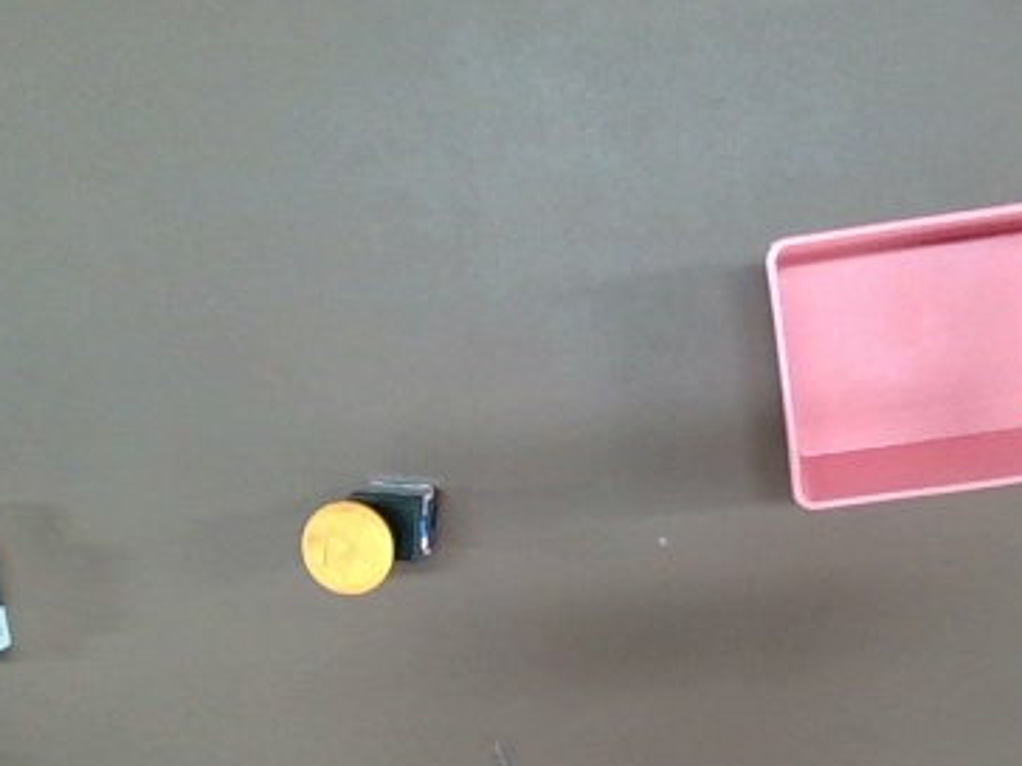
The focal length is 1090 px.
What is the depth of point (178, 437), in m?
0.52
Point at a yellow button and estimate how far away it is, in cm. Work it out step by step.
Position in the image: (347, 544)
Opposite edges: (302, 547), (392, 547)
Size in the image = 392 - 302 = 90 px
Physical size ≈ 3.5 cm
Depth = focal length · physical size / size in the image = 1090 · 3.5 / 90 = 42.4 cm
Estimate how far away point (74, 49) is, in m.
0.48
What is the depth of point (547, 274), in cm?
49.6
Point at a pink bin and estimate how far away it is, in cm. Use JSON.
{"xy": [961, 353], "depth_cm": 49.6}
